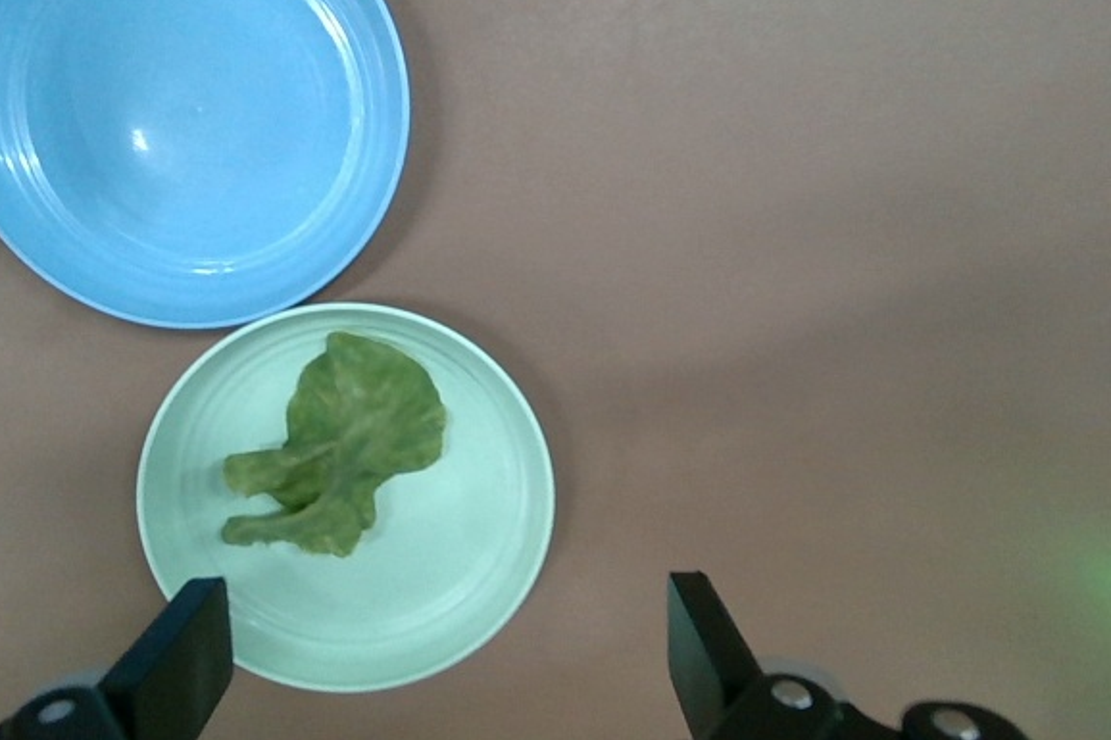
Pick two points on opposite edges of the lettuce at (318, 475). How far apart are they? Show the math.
Real size ≈ 11.5 cm
Opposite edges: (262, 543), (414, 359)
Apparent size = sqrt((414 - 262)^2 + (543 - 359)^2) = 239 px
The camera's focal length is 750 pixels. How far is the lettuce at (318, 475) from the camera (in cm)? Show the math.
Depth = focal length * real size / apparent size = 750 * 11.5 / 239 = 36.1 cm
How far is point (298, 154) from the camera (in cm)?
34.5
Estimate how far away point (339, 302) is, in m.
0.365
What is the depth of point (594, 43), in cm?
35.5
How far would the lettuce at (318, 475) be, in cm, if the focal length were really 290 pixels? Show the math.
Depth = focal length * real size / apparent size = 290 * 11.5 / 239 = 14.0 cm
